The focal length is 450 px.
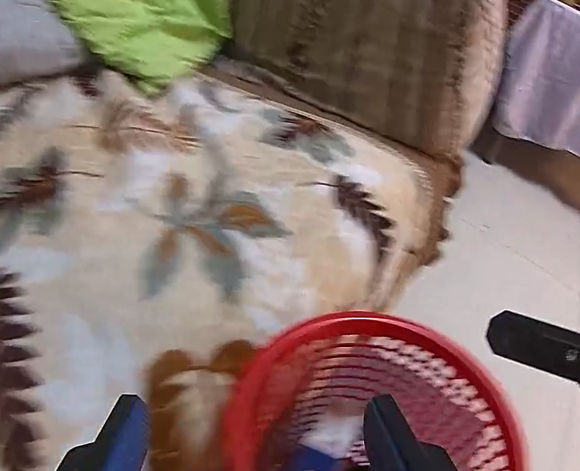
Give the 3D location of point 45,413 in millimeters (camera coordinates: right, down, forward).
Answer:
(-144, 103, 224)

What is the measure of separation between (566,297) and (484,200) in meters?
0.46

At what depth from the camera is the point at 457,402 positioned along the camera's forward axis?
1.060 feet

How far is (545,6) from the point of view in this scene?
4.427 feet

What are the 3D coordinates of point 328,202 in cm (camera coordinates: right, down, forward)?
(3.9, -3.4, 46.1)

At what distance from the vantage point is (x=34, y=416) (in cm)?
21.9

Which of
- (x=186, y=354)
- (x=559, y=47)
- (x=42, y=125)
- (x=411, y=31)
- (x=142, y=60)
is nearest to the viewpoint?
(x=186, y=354)

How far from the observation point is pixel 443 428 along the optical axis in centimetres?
33.2

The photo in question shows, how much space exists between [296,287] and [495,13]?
18.41 inches

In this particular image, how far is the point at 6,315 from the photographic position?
26.8 centimetres

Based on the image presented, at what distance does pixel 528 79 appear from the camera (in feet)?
4.97

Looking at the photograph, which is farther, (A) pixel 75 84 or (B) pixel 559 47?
(B) pixel 559 47

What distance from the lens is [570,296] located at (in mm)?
1191

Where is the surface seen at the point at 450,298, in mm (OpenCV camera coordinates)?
(398, 147, 1061)

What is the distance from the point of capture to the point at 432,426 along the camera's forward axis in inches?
13.41

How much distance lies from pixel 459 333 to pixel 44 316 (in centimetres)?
91.0

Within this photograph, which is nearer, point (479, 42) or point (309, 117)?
point (479, 42)

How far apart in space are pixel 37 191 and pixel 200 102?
0.921 feet

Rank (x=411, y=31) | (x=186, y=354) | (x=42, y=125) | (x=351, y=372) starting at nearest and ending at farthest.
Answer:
(x=186, y=354) → (x=351, y=372) → (x=42, y=125) → (x=411, y=31)

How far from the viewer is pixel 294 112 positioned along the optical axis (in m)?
0.62

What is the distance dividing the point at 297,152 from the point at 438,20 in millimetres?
269

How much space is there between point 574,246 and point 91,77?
1602 mm

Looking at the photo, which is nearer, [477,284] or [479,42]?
[479,42]
